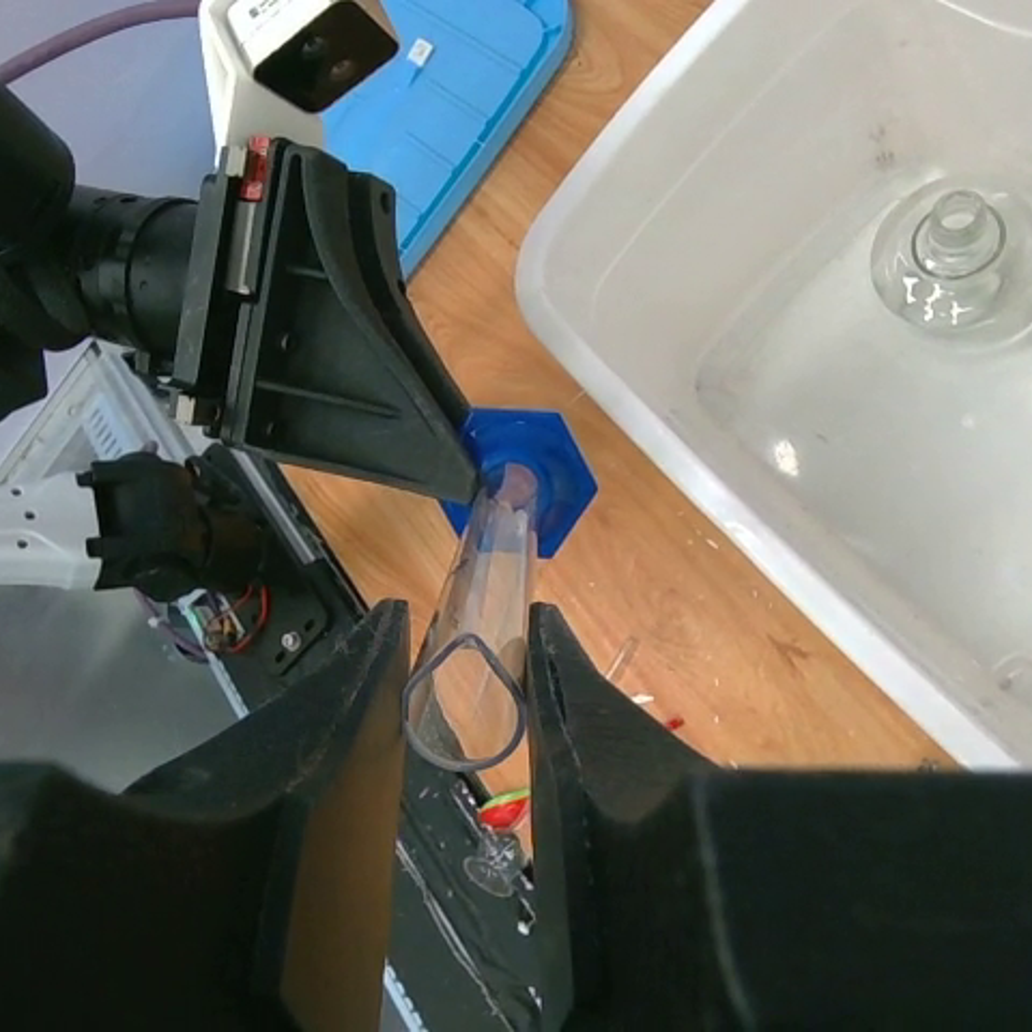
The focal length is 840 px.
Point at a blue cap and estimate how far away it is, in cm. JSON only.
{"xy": [538, 441], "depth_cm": 28.1}
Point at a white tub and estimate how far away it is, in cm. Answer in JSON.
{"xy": [987, 536], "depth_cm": 42.4}
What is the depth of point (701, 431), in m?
0.501
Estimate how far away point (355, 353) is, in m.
0.275
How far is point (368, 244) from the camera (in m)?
0.291
